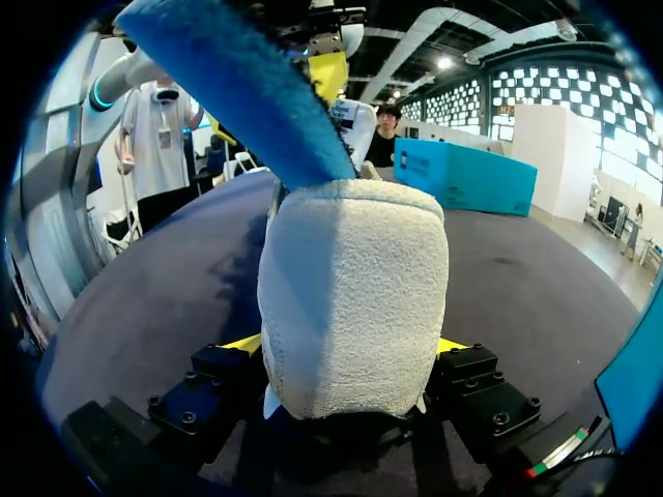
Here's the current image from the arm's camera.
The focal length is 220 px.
depth from camera for the point at (305,312)
Report lengths in metres.
=> about 0.057 meters
depth from camera for the point at (432,354)
Report lengths in metres.
=> about 0.063 meters
depth from camera for the point at (383,386)
Report lengths in metres.
=> about 0.057 meters
depth from camera for the point at (469,140)
Report lengths in metres.
=> about 4.612 meters
depth from camera for the point at (511,169)
Report lengths in metres.
=> about 0.366 meters
depth from camera for the point at (220,213)
Report lengths in metres.
=> about 0.397 meters
